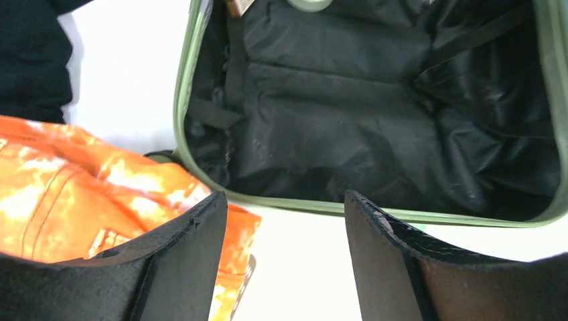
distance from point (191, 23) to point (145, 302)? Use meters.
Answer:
0.262 meters
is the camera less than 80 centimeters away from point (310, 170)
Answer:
Yep
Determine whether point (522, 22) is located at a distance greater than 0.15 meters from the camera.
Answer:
Yep
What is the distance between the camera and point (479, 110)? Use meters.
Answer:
0.372 meters
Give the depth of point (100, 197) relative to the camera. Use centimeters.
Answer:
18.2 centimeters
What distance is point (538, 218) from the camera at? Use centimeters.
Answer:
28.2 centimeters
